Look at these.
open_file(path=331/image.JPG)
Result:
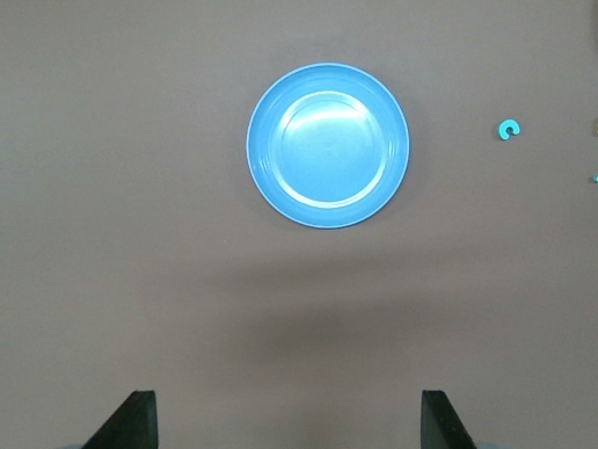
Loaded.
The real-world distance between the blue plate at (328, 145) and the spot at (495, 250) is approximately 25.5cm.
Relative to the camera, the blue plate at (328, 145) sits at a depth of 56.2cm.
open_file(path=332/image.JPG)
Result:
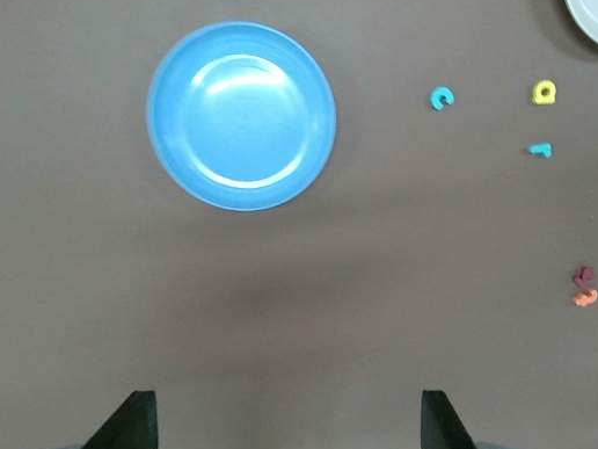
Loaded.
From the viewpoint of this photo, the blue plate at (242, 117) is 50.2cm away.
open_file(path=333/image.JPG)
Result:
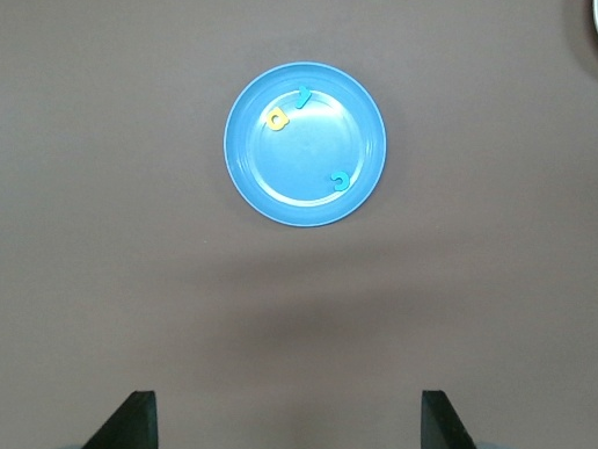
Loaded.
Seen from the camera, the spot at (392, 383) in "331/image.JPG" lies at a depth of 60.9cm.
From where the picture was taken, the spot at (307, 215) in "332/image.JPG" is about 53.6cm away.
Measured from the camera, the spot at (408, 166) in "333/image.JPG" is 56.9cm away.
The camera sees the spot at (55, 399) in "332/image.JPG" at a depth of 57.6cm.
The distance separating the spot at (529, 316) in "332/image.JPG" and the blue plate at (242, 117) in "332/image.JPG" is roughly 45.0cm.
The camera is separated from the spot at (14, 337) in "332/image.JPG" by 55.3cm.
